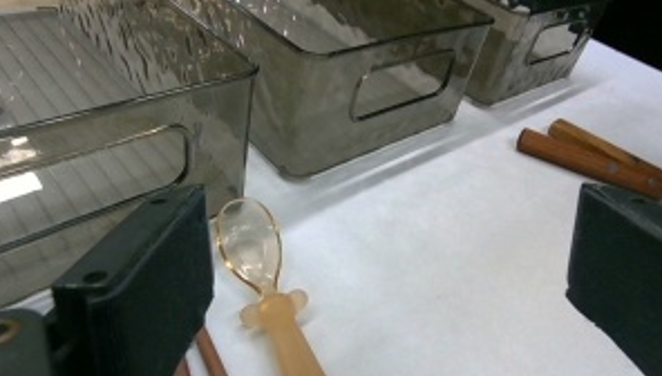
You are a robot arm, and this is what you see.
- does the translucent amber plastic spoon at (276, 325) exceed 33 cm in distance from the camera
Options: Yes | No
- No
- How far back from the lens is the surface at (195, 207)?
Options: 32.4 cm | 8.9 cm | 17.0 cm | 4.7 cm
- 8.9 cm
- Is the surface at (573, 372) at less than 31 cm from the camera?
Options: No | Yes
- Yes
